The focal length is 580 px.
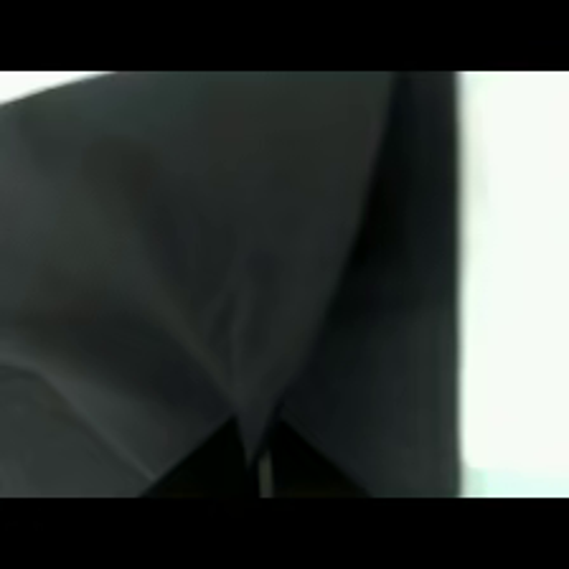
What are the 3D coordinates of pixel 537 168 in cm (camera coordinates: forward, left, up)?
(15.7, -7.8, 4.0)

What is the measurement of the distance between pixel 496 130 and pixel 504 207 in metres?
0.021

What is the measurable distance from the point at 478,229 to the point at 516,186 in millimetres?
16

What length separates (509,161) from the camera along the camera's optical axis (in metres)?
0.160

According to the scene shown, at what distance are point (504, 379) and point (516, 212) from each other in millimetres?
54

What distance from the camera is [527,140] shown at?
156mm

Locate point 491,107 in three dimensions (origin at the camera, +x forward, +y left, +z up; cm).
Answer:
(15.8, -6.6, 5.6)

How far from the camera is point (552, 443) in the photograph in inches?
7.19

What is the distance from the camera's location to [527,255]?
0.166m

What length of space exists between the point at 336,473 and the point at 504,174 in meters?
0.095

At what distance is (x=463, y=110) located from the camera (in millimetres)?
162

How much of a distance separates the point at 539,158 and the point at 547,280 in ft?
0.112

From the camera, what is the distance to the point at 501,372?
0.605ft

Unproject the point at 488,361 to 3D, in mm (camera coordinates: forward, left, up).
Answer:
(186, -77, -15)

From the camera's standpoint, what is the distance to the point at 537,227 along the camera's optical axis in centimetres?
16.2

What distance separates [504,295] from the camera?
0.573 feet

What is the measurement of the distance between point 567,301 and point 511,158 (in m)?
0.043

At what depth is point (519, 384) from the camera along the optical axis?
0.597 ft
